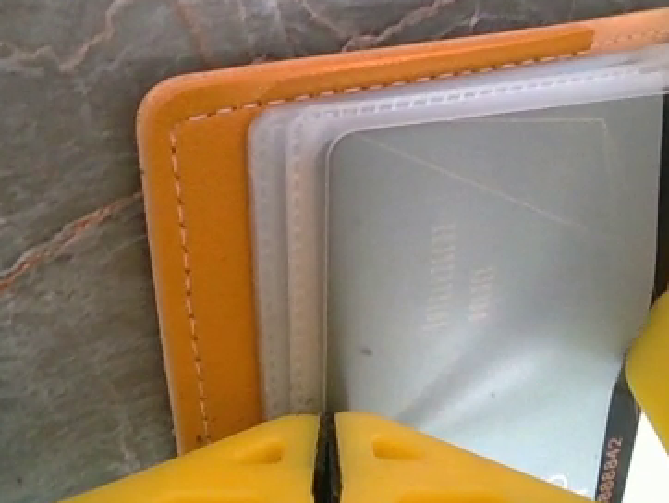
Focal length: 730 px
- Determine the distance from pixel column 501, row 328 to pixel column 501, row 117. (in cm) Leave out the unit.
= 3
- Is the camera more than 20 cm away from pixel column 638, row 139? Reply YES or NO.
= NO.
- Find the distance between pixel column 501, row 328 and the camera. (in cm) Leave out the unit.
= 10
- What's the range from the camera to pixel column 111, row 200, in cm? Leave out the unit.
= 8
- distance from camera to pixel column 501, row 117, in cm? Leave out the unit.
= 9
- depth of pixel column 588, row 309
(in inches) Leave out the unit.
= 4
